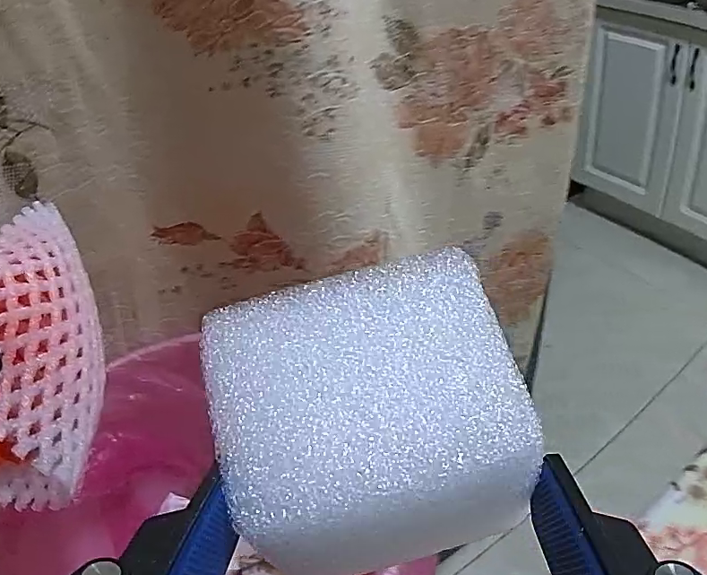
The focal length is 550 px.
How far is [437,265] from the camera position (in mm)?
136

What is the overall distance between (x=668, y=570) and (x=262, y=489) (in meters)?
0.077

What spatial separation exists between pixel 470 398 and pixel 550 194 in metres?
0.461

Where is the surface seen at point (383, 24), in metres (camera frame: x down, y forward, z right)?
(-0.176, 0.340, 0.017)

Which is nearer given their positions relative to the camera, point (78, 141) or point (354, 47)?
point (78, 141)

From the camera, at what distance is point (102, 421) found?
0.334 m

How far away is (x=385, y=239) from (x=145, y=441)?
22.4 centimetres

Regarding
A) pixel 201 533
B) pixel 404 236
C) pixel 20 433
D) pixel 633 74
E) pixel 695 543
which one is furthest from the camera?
pixel 633 74

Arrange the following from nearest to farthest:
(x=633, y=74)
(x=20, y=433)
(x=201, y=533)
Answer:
(x=201, y=533), (x=20, y=433), (x=633, y=74)

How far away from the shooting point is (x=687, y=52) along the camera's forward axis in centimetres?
129.2

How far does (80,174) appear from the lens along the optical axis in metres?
0.286

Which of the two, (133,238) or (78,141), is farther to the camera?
(133,238)

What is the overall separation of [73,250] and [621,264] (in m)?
1.685

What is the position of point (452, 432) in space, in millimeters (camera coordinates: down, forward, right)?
(28, 105, 19)

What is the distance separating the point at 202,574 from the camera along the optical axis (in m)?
0.087

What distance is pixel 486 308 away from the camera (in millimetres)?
127

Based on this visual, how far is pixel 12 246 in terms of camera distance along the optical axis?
0.579 ft

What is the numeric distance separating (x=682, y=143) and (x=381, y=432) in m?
1.724

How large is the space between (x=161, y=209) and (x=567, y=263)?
59.64 inches

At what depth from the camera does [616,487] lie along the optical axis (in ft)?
3.145

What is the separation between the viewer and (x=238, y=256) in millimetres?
355

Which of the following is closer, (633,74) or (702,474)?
(702,474)

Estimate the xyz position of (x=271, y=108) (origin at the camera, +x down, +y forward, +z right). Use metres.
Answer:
(-0.100, 0.296, -0.047)
